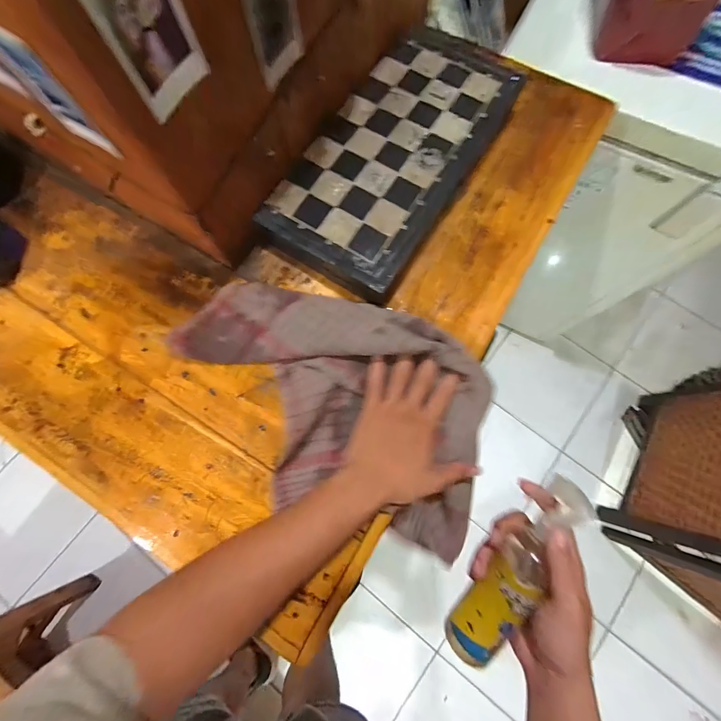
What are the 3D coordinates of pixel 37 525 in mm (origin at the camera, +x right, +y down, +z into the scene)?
(-1205, 615, 1248)

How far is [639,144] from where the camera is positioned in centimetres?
59.6

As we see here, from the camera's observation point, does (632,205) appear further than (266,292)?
Yes

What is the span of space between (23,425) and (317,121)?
507mm

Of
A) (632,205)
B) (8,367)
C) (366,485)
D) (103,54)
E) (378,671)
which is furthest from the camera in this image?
(378,671)

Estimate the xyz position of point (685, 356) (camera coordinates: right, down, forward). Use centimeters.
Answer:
(131.7, -1.8, 135.4)

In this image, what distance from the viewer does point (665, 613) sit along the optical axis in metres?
1.086

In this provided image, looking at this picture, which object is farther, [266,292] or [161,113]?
[266,292]

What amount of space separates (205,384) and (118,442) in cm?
11.7

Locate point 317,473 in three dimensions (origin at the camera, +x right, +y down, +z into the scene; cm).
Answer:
(-4.8, 12.4, 36.7)

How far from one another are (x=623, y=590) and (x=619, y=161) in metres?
1.315

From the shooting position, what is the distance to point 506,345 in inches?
52.94

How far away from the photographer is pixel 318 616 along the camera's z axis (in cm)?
34.2

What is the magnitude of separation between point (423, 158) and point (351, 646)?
51.79 inches

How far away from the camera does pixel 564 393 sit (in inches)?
51.34

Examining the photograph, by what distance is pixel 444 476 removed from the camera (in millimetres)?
355

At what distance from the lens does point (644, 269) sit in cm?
77.8

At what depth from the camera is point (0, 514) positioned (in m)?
1.234

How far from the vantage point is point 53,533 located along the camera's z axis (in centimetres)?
127.8

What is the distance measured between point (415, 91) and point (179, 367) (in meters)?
0.468

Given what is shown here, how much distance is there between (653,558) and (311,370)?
1352mm

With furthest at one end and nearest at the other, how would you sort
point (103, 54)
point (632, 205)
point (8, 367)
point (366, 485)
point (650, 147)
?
1. point (632, 205)
2. point (650, 147)
3. point (8, 367)
4. point (366, 485)
5. point (103, 54)

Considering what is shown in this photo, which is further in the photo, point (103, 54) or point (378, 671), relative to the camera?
point (378, 671)
